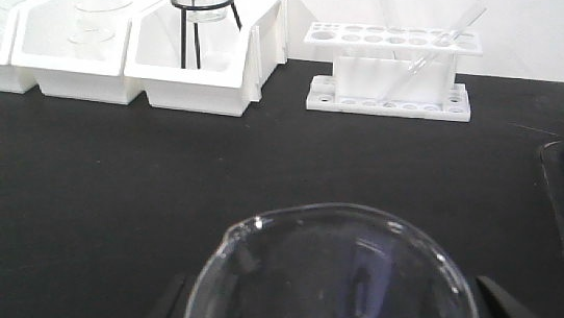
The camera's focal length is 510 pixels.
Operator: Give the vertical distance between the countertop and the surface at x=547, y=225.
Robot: It's 0.0 centimetres up.
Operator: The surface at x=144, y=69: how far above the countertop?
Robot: Its height is 6.2 centimetres.
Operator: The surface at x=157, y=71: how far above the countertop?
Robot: Its height is 6.1 centimetres.
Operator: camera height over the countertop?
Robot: It's 32.3 centimetres up.
